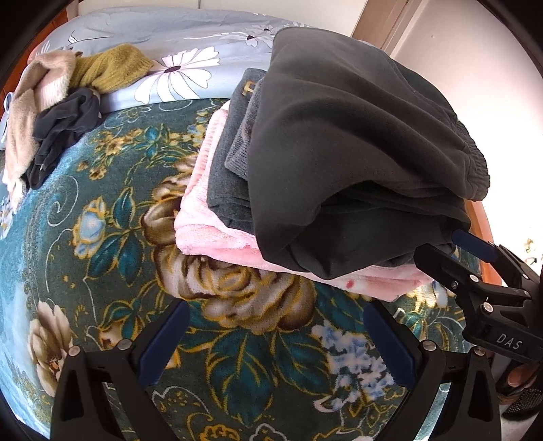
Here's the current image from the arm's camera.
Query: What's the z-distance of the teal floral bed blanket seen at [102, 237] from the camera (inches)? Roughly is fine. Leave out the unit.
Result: 7
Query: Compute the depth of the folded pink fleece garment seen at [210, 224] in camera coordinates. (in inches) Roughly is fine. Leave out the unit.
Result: 7
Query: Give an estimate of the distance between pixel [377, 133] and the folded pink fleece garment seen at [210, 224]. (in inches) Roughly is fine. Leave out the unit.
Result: 6
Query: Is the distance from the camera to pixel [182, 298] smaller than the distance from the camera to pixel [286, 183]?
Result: Nope
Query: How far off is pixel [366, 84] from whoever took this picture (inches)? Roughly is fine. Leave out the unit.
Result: 3
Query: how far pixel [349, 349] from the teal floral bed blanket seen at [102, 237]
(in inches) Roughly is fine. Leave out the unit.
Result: 12
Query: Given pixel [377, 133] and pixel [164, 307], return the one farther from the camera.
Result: pixel [164, 307]
